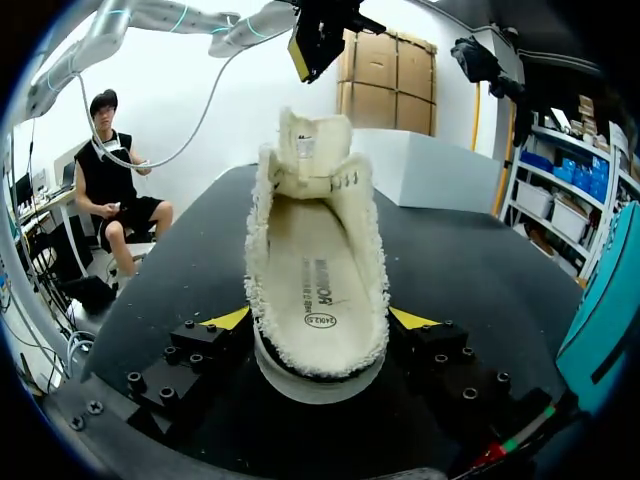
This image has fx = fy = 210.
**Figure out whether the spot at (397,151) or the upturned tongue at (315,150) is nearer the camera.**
upturned tongue at (315,150)

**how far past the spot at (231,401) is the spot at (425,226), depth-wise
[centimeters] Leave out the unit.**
22.2

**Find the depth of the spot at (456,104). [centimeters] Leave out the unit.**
110.1

